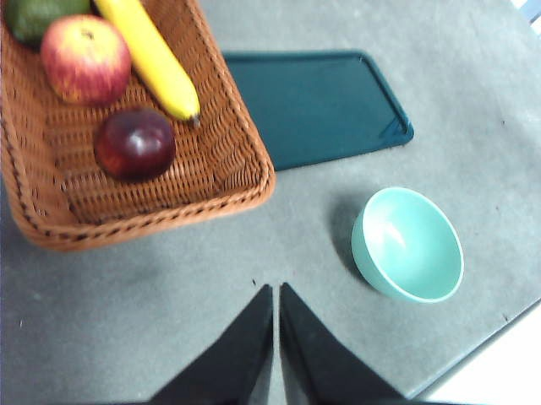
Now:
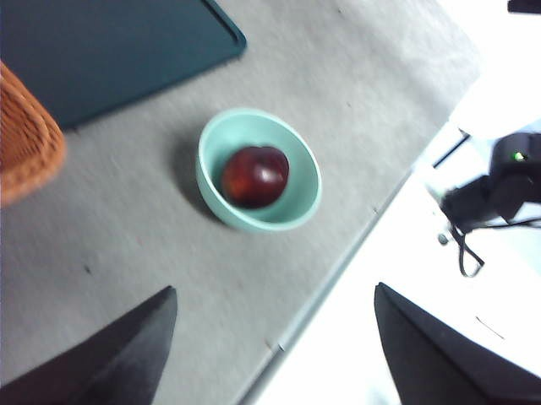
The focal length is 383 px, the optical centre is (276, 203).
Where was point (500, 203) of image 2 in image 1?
out of view
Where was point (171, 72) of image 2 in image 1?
[347, 146]
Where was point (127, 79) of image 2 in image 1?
[314, 144]
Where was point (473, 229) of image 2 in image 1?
out of view
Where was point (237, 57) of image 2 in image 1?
[402, 144]
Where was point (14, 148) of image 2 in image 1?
[238, 176]
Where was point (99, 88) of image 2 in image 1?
[294, 146]
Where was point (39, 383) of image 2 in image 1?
on the gripper
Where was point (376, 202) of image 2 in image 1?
[509, 311]
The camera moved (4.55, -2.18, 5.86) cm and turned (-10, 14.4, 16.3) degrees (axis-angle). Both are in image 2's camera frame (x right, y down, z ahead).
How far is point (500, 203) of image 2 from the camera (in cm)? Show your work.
In image 1: out of view, so can't triangulate
Depth by eye ≈ 44.7 cm
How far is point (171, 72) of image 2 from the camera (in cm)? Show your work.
In image 1: (347, 146)
Lens distortion: small
Corrected for the turn = (347, 146) rotated by (10, -14.4, -16.3) degrees = (223, 72)
Disparity in x = 223 - 171 = 52 px
Pixels from centre = 223 - 276 = -53 px
Depth = (focal length * move right - pixels from centre * move ahead) / disparity = (383 * 4.55 - (-53) * 5.86) / 52 = (1742.65 - (-310.58)) / 52 = 2053.23 / 52 = 39.5 cm
